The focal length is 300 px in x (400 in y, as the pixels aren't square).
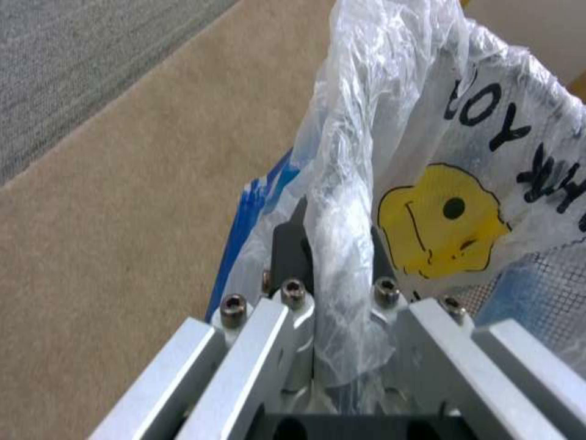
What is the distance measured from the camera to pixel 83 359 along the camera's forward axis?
40.0 centimetres

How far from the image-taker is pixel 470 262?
0.743 ft

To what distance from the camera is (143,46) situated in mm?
641

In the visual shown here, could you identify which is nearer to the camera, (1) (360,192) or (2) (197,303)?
(1) (360,192)

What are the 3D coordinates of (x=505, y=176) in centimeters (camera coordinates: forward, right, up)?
(19.1, 13.7, 2.2)

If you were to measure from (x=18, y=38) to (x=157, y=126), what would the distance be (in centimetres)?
24.3

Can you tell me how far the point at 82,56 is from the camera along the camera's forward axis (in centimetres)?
56.4

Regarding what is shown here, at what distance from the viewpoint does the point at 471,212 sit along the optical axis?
212 mm

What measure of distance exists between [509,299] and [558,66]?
6.090ft

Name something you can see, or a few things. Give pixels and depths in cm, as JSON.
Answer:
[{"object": "trash bin", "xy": [464, 184], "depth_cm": 20.4}]

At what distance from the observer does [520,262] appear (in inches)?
8.12

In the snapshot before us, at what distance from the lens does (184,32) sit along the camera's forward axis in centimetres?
71.3

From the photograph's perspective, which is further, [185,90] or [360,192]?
[185,90]

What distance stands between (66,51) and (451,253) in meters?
0.682

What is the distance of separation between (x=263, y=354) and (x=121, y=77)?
2.159 ft

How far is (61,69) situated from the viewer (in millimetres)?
534

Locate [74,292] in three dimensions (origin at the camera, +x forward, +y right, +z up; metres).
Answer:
(0.421, -0.310, -0.074)
